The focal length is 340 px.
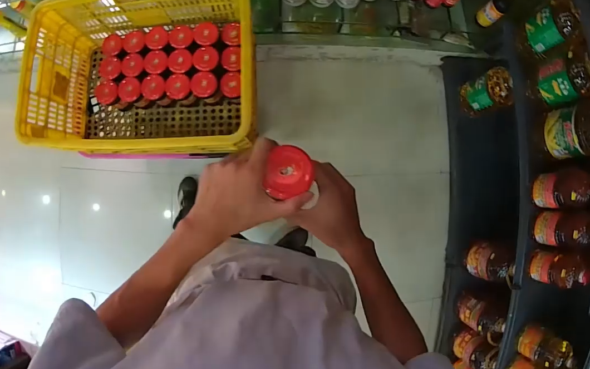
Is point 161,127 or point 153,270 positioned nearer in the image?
point 153,270

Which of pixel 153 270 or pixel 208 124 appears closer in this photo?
pixel 153 270

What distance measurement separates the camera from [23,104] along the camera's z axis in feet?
1.93

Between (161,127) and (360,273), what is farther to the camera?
(161,127)

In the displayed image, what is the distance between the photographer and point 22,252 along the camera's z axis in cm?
144.9

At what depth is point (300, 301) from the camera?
1.287 ft

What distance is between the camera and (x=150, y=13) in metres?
0.73

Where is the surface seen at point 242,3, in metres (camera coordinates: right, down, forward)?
(-0.100, -0.358, 0.607)

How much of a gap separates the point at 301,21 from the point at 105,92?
0.76m

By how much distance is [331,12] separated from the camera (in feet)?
3.76

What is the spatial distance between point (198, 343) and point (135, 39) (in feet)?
2.58

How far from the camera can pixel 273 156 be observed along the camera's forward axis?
404mm

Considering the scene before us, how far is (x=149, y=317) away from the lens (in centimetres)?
37.6

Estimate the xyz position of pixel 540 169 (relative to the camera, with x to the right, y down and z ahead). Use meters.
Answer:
(0.798, -0.004, 0.899)

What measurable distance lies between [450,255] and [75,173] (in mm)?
1743

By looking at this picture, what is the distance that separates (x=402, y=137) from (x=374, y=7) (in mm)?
566

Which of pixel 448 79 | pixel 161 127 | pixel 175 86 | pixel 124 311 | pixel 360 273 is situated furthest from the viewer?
pixel 448 79

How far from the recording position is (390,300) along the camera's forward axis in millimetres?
451

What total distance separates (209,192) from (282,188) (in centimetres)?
8.5

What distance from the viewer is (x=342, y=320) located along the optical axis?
394mm

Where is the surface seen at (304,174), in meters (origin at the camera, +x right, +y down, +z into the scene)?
(0.011, -0.011, 0.405)

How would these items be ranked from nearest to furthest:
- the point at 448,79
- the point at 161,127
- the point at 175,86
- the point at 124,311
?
the point at 124,311 → the point at 175,86 → the point at 161,127 → the point at 448,79

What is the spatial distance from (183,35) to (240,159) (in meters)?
0.56
